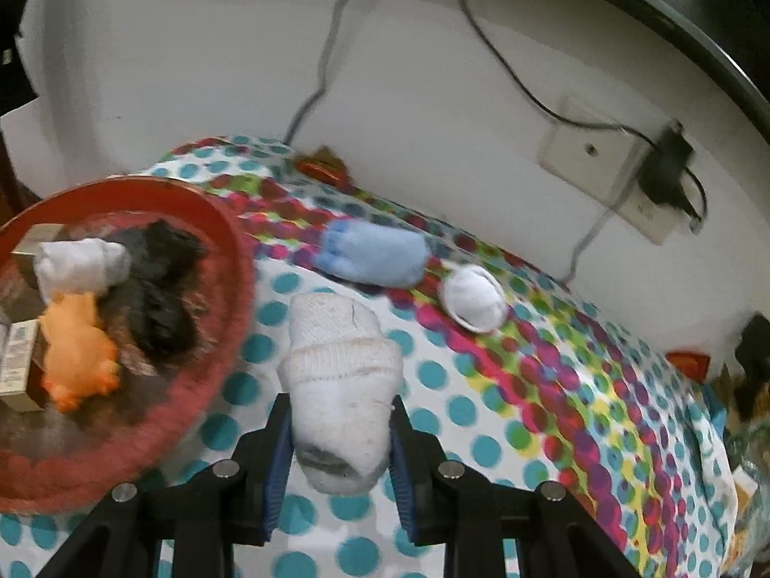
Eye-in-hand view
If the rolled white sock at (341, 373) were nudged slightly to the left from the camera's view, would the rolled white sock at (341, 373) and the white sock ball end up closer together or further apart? further apart
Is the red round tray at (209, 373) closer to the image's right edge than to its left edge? no
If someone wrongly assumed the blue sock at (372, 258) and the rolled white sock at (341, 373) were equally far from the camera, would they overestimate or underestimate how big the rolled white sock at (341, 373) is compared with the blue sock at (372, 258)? overestimate
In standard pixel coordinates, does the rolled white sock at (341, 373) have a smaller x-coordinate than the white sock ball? yes
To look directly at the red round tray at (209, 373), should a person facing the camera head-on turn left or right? right
